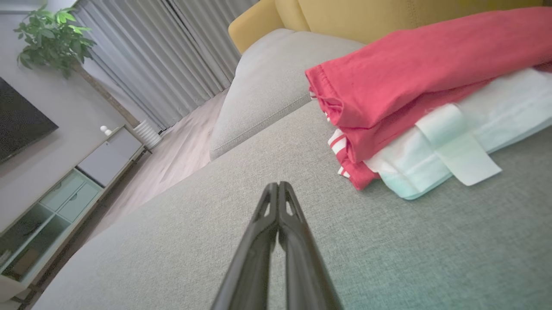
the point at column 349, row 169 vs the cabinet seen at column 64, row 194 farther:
the cabinet seen at column 64, row 194
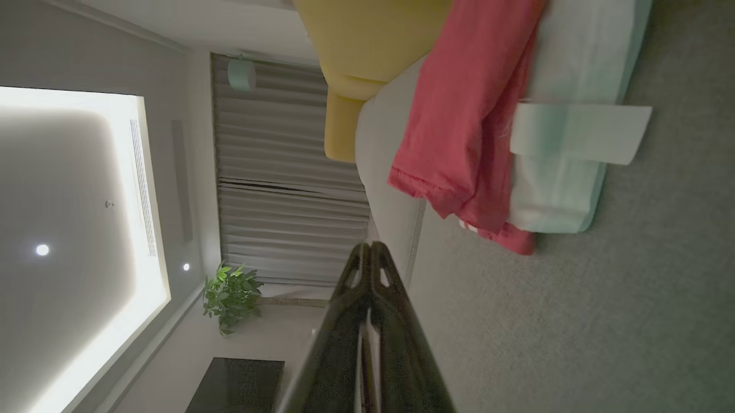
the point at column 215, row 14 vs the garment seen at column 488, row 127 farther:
the point at column 215, row 14
